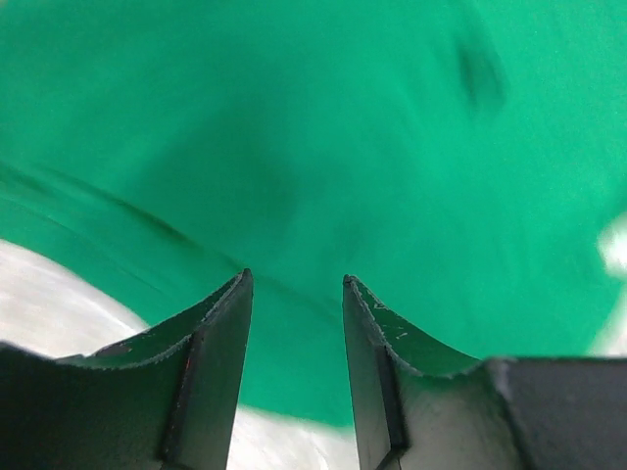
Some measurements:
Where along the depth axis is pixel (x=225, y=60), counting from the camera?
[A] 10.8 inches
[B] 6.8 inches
[B]
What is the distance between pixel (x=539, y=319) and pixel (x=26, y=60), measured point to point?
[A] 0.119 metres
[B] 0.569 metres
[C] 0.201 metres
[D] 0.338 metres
[D]
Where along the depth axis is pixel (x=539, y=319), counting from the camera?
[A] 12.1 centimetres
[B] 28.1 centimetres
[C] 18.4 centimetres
[B]
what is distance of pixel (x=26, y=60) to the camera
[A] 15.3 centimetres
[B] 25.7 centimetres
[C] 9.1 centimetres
[A]
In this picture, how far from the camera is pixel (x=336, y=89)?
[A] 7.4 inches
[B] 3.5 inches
[A]
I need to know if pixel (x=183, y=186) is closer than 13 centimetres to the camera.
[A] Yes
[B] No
[B]
